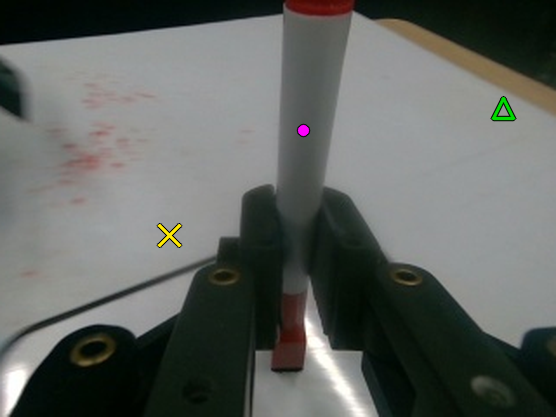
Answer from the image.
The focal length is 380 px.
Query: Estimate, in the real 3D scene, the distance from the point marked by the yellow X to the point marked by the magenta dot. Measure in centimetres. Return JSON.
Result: {"answer_cm": 11.9}
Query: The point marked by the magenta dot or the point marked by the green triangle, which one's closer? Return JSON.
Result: {"answer": "point marked by the magenta dot"}
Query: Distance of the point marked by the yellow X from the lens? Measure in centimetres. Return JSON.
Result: {"answer_cm": 17.7}
